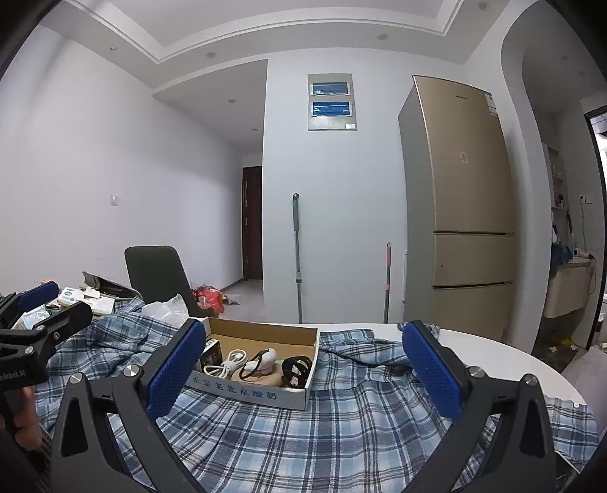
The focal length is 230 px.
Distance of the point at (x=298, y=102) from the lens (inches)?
around 55 inches

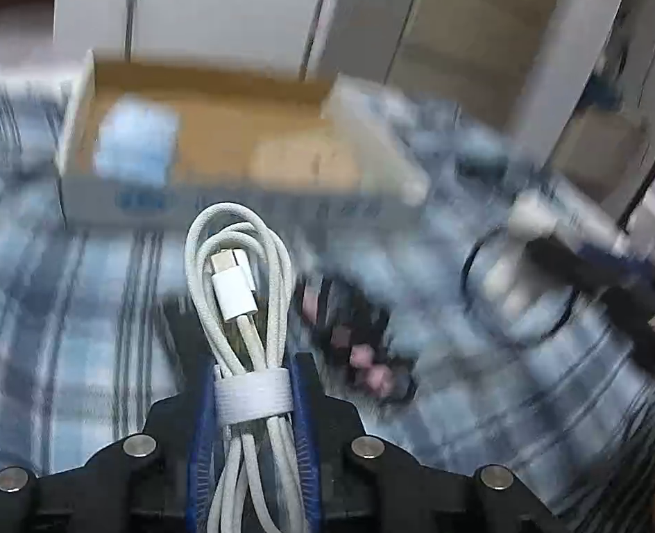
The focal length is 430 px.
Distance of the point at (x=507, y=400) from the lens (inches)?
around 9 inches

